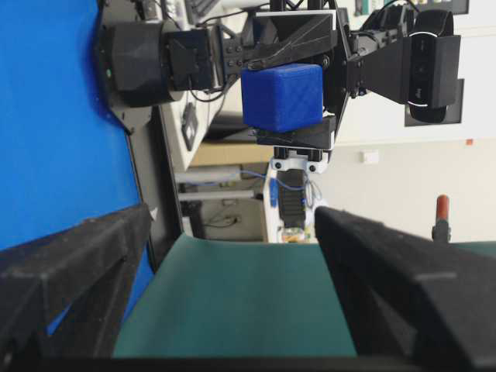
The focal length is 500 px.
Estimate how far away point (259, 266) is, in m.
0.926
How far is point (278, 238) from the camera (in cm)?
257.7
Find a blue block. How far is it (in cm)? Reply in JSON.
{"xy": [283, 94], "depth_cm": 32.0}
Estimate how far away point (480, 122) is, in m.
2.864
